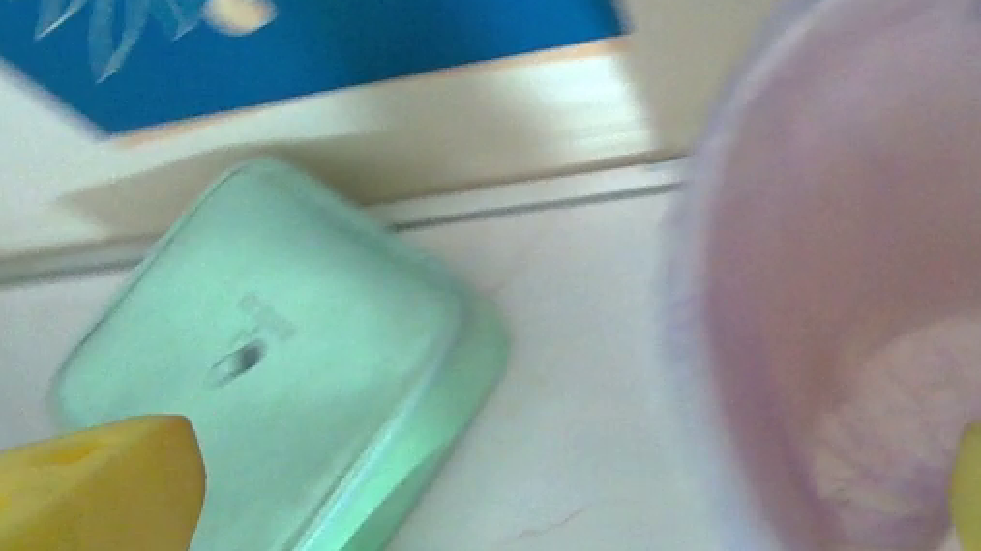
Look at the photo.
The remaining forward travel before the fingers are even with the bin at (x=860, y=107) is 0.202m.
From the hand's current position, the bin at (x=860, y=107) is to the right.
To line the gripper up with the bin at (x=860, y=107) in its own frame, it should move 0.108m right and 0.031m down.
